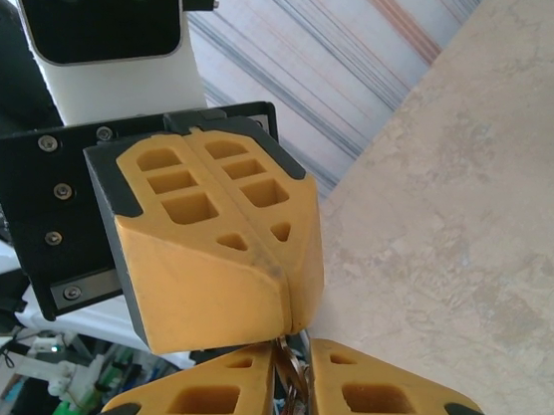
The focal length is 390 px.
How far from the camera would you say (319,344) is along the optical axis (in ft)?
0.284

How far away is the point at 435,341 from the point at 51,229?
1.181 feet

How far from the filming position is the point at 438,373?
1.165 feet

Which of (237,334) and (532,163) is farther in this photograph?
(532,163)

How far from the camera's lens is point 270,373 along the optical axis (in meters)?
0.079

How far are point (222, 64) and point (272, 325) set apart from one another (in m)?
0.643

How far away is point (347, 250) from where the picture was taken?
577 mm

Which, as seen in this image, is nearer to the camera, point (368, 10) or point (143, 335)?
point (143, 335)

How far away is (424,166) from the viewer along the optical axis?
532 mm

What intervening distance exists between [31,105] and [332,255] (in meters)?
0.485

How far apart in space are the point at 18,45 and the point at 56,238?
9.8cm

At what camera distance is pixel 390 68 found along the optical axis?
716 millimetres

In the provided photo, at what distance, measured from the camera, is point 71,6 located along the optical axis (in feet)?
0.354

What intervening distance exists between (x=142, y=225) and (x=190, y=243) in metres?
0.012

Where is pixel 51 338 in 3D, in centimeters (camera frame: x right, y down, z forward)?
(-67.7, 39.5, 118.2)

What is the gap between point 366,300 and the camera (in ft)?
1.598

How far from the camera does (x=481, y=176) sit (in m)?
0.439

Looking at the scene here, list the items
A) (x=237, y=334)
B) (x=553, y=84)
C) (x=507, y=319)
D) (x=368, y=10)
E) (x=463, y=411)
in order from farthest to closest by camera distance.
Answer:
(x=368, y=10) → (x=553, y=84) → (x=507, y=319) → (x=237, y=334) → (x=463, y=411)

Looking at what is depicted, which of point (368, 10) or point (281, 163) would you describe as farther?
point (368, 10)

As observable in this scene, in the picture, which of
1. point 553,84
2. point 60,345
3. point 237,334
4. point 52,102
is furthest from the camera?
point 60,345

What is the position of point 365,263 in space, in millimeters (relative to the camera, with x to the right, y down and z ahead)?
(120, 76, 527)

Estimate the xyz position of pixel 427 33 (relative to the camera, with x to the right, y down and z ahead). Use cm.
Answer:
(27.4, -31.6, 70.7)

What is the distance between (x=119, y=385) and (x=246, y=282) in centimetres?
122.2
